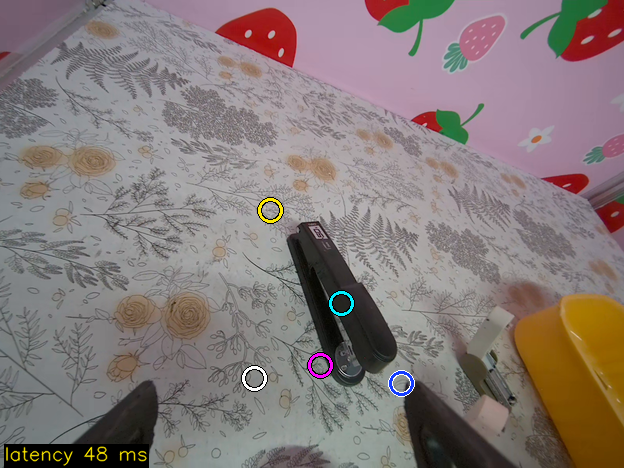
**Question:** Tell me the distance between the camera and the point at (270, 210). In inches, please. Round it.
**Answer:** 12 inches.

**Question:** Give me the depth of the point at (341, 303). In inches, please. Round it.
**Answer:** 9 inches.

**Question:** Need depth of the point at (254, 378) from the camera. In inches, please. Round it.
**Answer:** 8 inches.

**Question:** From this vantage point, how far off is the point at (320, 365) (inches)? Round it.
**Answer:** 10 inches.

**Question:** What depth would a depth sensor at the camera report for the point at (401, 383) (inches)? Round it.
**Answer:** 11 inches.

